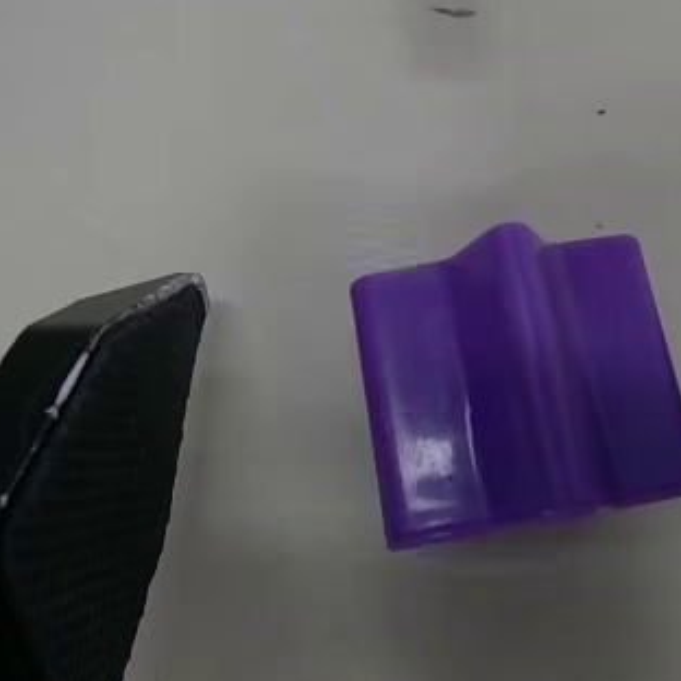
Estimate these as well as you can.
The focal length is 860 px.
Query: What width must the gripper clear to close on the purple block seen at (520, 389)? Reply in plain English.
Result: 32 mm wide.
